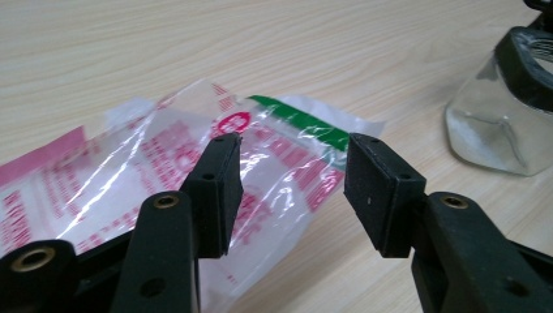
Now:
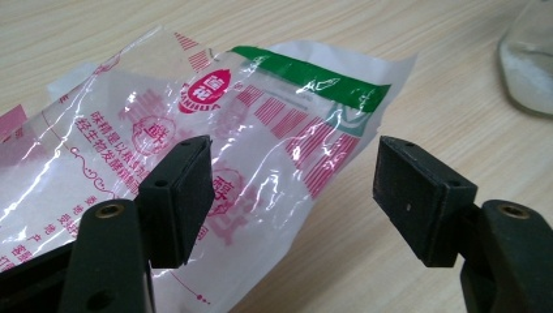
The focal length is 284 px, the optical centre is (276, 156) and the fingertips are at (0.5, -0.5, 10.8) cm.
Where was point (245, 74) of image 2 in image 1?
[262, 117]
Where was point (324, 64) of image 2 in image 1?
[321, 117]
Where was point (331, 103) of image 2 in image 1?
[326, 146]
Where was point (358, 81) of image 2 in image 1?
[344, 132]
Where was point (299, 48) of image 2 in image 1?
[303, 103]
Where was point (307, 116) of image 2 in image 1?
[308, 153]
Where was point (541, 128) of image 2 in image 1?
[472, 174]
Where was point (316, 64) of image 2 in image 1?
[315, 116]
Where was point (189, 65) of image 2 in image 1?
[218, 106]
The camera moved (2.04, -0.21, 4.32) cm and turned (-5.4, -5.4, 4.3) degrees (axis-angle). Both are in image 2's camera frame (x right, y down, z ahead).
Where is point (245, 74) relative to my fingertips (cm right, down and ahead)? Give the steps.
Same point in image 1: (262, 117)
Lens distortion: small
With the camera's turn undone = (262, 117) rotated by (5.4, 5.4, -4.3) degrees = (285, 90)
Parallax in x = 285 − 245 = 40 px
Pixels from centre = 285 − 276 = 9 px
Depth = (focal length × move right − pixels from centre × move ahead) ÷ parallax = (284 × 2.04 − 9 × 4.32) ÷ 40 = (579.36 − 38.88) ÷ 40 = 540.48 ÷ 40 = 13.5 cm
Right of the camera = (x − centre x) × depth ÷ focal length = (245 − 276) × 13.5 ÷ 284 = -1.5 cm
Down from the camera = (y − centre y) × depth ÷ focal length = (74 − 156) × 13.5 ÷ 284 = -3.9 cm
Offset = (right, down, depth) − fingertips = (-1.5, -3.9, 13.5) − (0.5, -0.5, 10.8) = (-2.0, -3.4, 2.7) cm
Between the fingers? no
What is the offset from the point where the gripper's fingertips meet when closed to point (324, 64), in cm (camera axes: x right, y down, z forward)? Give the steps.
Same point in image 1: (321, 117)
Lens distortion: small
With the camera's turn undone = (321, 117) rotated by (5.4, 5.4, -4.3) degrees = (346, 84)
Parallax in x = 346 − 324 = 22 px
Pixels from centre = 346 − 276 = 70 px
Depth = (focal length × move right − pixels from centre × move ahead) ÷ parallax = (284 × 2.04 − 70 × 4.32) ÷ 22 = (579.36 − 302.4) ÷ 22 = 276.96 ÷ 22 = 12.6 cm
Right of the camera = (x − centre x) × depth ÷ focal length = (324 − 276) × 12.6 ÷ 284 = 2.1 cm
Down from the camera = (y − centre y) × depth ÷ focal length = (64 − 156) × 12.6 ÷ 284 = -4.1 cm
Offset = (right, down, depth) − fingertips = (2.1, -4.1, 12.6) − (0.5, -0.5, 10.8) = (1.6, -3.6, 1.8) cm
Between the fingers? no
